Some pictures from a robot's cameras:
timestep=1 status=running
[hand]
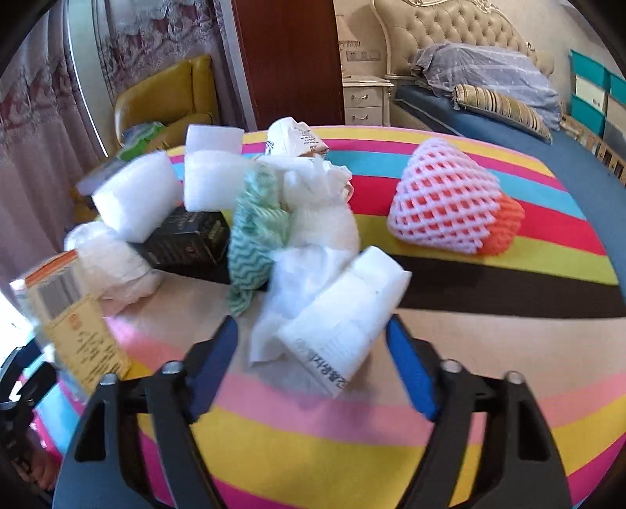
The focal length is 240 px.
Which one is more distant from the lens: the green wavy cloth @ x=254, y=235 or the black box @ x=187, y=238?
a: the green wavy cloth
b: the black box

b

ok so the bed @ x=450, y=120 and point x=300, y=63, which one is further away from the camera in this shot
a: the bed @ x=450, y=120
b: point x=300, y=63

a

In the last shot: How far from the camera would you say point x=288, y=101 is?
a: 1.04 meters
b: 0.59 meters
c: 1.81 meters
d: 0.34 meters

b

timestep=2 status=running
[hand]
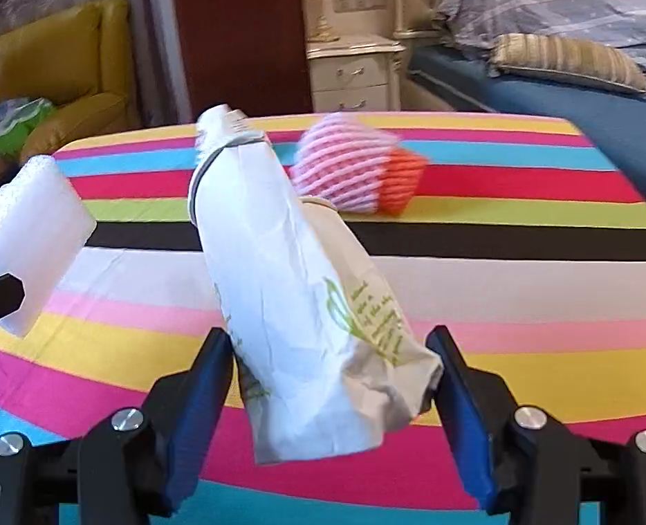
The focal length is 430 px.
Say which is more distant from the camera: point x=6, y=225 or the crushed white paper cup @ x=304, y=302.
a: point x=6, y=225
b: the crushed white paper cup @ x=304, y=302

a

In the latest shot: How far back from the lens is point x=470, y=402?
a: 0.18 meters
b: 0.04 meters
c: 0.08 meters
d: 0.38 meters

c

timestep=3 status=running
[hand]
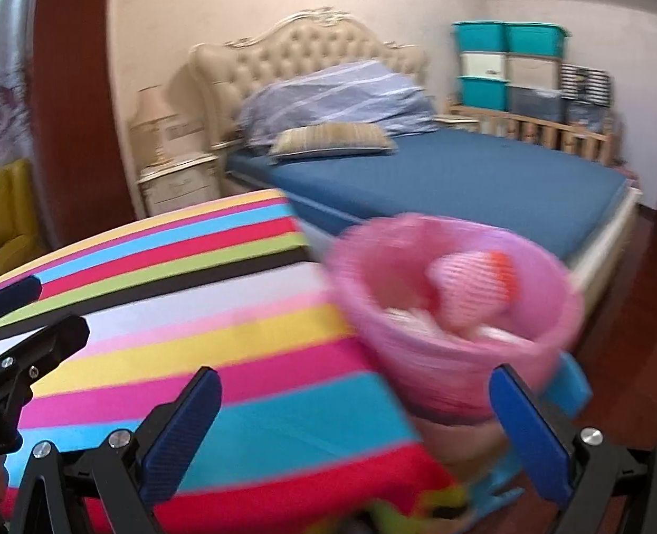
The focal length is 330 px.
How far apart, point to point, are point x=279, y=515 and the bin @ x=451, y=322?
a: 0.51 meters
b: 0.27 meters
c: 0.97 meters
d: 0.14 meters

b

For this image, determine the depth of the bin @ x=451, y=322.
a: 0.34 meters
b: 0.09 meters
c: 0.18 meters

a

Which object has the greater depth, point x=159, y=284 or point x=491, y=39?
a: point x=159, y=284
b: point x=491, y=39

b

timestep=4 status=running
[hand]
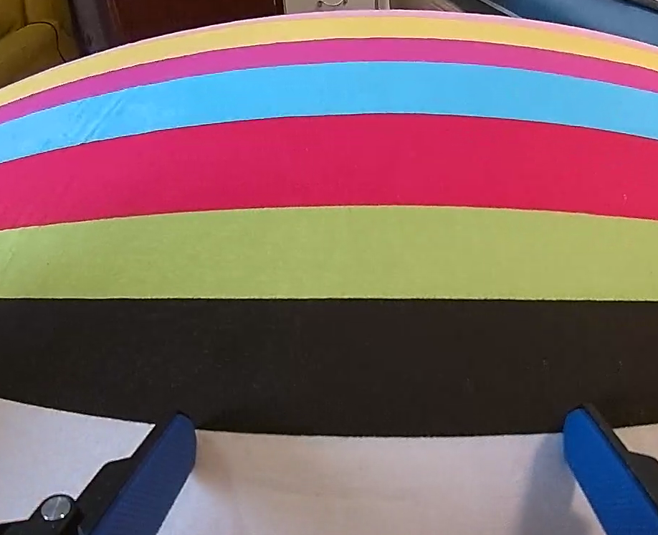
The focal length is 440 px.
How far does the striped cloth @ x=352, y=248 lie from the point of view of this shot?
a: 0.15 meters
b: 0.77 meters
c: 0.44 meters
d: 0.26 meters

a

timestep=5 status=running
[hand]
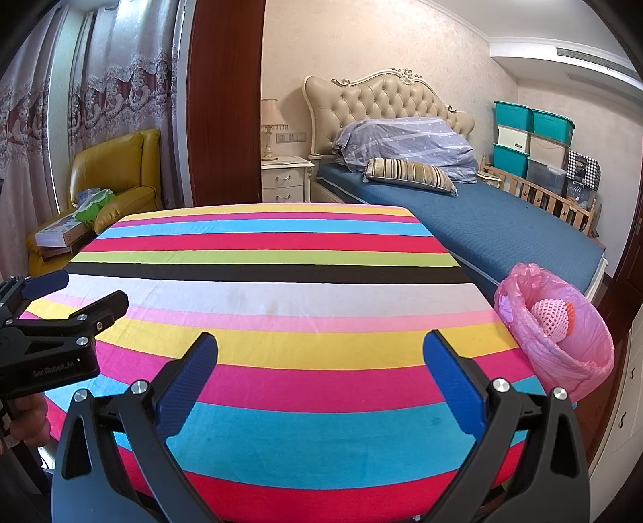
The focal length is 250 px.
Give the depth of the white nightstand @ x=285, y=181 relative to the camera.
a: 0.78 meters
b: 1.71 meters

b

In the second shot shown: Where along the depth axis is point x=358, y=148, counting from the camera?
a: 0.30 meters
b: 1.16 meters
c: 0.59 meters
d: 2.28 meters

a

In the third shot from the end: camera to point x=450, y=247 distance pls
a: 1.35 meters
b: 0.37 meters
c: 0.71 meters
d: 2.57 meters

b

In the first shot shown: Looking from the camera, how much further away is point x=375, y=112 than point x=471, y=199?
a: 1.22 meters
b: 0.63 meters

a

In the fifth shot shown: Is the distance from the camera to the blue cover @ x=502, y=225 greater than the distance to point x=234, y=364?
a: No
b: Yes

b

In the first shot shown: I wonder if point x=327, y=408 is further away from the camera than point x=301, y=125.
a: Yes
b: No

b

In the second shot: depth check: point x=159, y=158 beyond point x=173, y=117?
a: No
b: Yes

a

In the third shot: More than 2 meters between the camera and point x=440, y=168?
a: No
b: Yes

a

